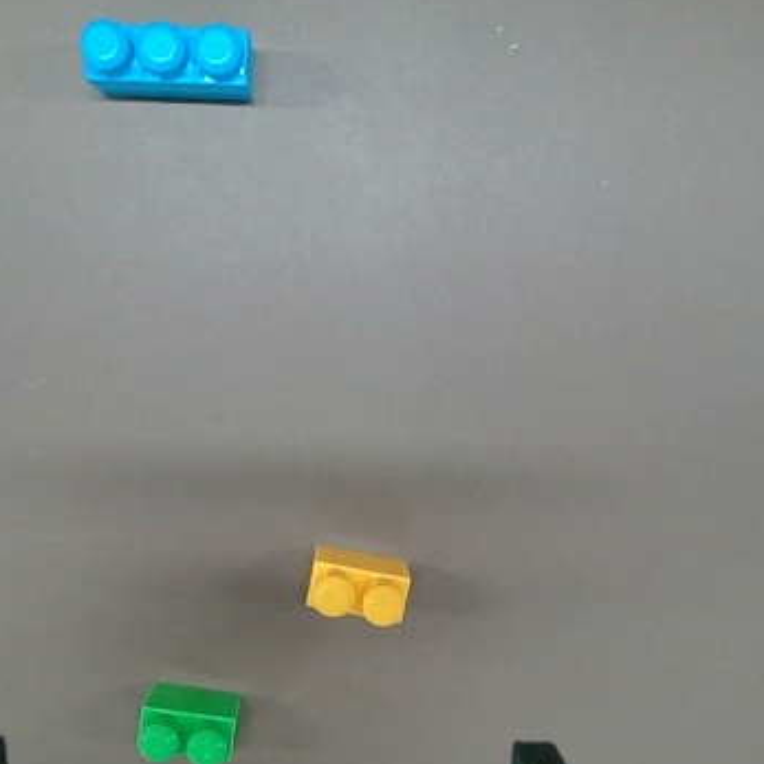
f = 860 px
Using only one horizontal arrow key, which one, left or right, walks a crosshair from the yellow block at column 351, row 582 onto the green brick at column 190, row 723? Left.
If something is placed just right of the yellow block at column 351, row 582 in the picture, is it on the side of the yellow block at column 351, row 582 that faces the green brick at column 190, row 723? No.
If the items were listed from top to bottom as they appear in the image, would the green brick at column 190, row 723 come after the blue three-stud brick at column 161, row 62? Yes.
